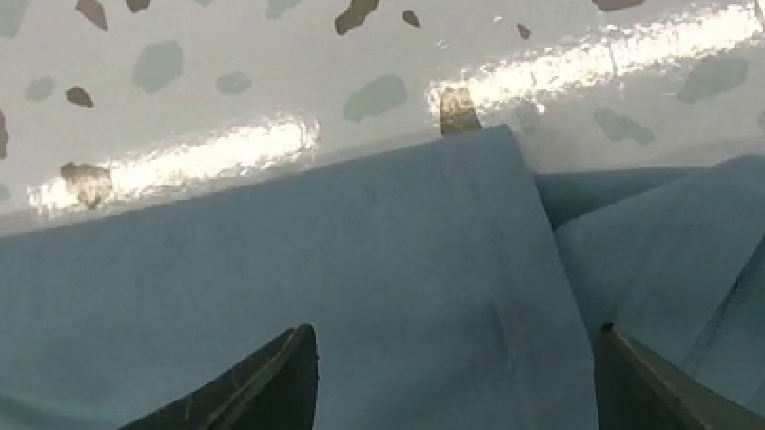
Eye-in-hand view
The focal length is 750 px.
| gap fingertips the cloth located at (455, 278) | 6.4 centimetres |
